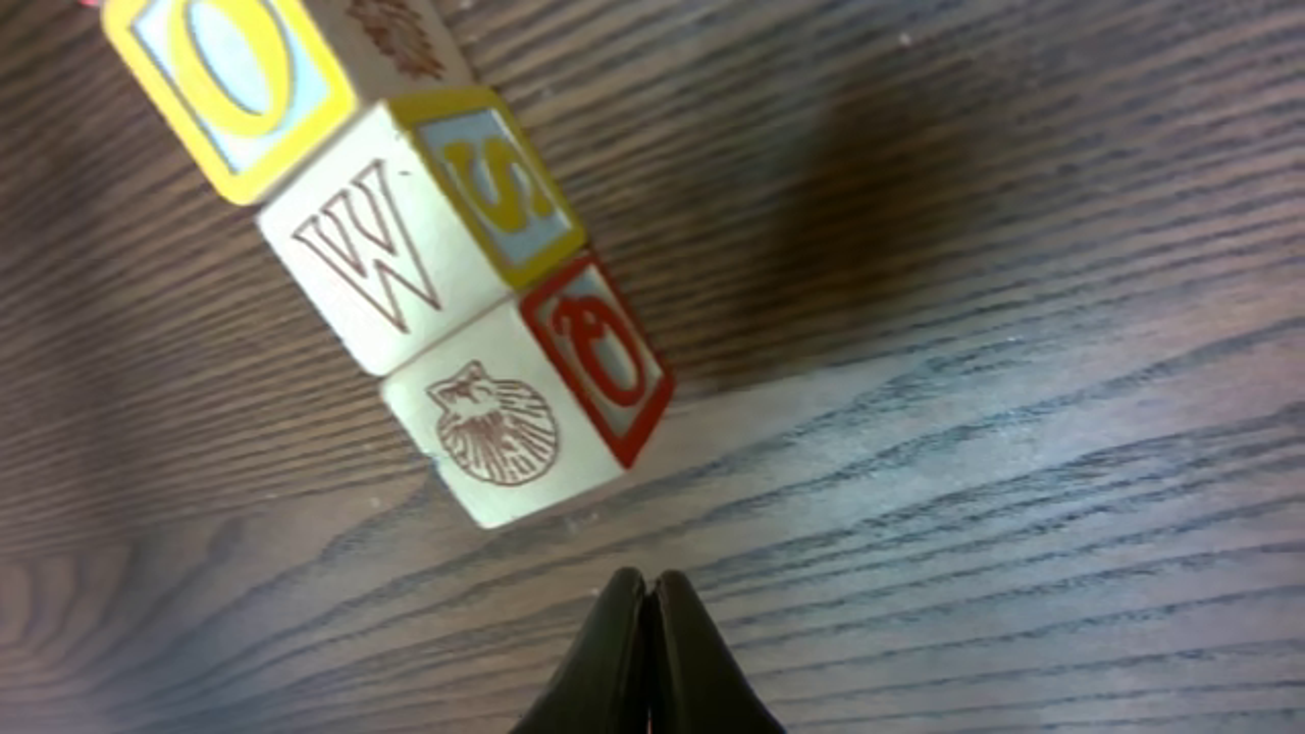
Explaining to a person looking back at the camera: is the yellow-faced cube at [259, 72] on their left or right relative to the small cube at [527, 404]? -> Right.
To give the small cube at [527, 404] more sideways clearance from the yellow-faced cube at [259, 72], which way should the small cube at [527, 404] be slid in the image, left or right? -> Right.
